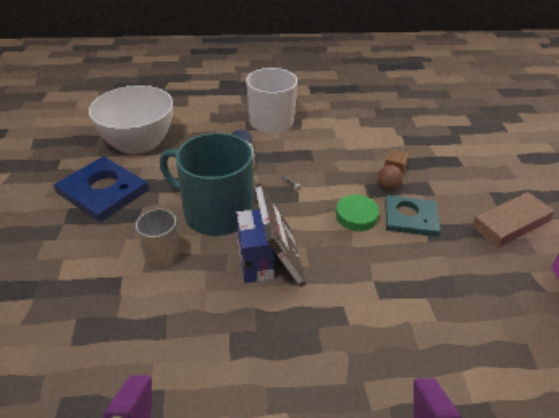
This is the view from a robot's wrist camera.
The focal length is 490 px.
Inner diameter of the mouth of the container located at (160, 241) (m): 0.040
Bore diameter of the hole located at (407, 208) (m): 0.028
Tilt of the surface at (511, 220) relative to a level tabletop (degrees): 1
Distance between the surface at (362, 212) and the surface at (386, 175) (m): 0.070
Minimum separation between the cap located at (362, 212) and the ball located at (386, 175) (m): 0.035
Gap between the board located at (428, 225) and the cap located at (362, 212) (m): 0.010
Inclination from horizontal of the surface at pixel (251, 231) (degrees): 0
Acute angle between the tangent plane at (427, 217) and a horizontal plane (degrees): 2
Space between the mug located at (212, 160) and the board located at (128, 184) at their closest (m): 0.034
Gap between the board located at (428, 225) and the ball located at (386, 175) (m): 0.013
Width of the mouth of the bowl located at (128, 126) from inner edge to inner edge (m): 0.115
